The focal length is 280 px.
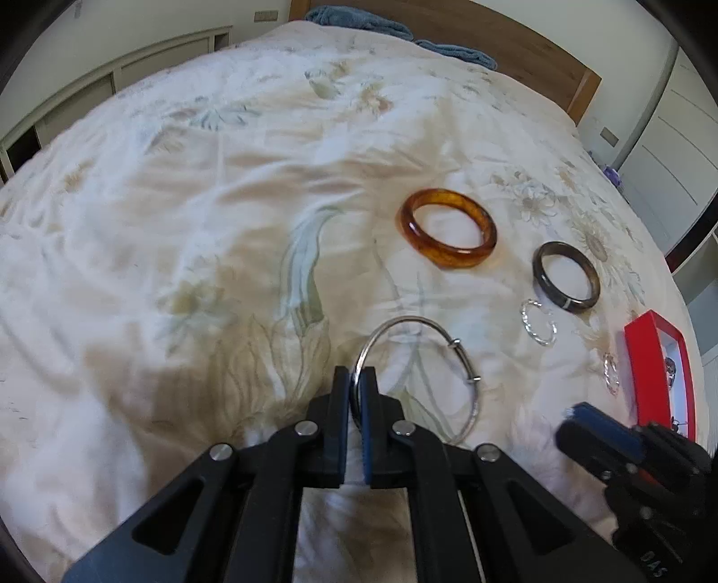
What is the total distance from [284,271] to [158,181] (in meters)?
0.128

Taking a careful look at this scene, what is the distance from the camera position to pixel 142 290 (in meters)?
0.104

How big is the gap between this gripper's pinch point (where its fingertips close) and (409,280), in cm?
6.8

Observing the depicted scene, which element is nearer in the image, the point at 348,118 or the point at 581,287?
the point at 581,287

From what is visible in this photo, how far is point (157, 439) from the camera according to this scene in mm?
75

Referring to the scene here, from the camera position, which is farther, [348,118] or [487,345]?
[348,118]

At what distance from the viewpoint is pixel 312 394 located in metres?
0.119

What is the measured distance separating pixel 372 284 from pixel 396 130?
0.162 metres

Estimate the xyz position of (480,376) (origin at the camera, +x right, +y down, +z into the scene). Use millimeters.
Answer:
(70, 41, 139)

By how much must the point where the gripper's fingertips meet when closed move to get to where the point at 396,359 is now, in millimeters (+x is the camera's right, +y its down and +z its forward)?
(21, -5, 9)

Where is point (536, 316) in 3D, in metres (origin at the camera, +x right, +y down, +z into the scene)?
(0.134, 0.011, 0.173)

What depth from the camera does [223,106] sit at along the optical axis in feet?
0.702

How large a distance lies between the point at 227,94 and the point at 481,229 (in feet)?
1.315

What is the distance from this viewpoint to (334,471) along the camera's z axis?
6.5 cm

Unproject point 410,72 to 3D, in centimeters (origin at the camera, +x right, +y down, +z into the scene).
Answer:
(14.1, -59.3, 51.9)

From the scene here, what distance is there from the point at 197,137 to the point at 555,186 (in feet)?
1.480

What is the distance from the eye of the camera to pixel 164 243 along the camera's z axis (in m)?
0.123

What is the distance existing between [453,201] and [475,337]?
118mm

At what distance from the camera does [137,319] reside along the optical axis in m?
0.095

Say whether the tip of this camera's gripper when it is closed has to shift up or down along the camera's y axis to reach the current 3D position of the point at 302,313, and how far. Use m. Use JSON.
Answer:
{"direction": "up", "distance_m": 0.029}

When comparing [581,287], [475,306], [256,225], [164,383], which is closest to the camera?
[164,383]

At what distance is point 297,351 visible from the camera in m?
0.122

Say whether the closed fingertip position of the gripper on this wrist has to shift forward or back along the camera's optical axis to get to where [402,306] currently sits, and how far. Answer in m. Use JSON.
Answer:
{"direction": "forward", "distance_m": 0.025}

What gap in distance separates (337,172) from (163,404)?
0.532ft

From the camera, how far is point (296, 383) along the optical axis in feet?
0.384

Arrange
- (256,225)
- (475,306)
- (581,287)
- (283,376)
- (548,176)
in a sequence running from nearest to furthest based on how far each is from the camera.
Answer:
(283,376) → (256,225) → (475,306) → (581,287) → (548,176)
